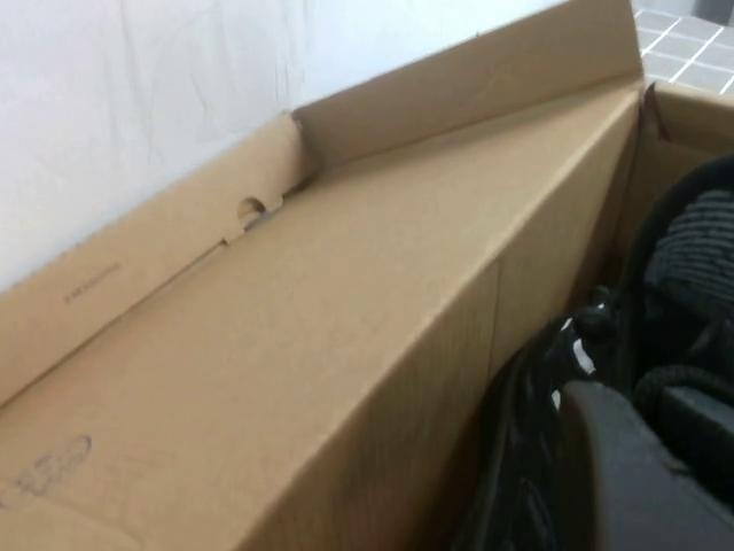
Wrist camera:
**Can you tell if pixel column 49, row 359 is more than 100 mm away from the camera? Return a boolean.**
True

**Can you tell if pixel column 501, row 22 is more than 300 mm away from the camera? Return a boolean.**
True

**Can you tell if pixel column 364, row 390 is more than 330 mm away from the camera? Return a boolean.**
False

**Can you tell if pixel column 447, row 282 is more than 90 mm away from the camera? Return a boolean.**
True

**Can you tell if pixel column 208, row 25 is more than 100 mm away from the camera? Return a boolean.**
True

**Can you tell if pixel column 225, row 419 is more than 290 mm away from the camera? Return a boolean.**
False

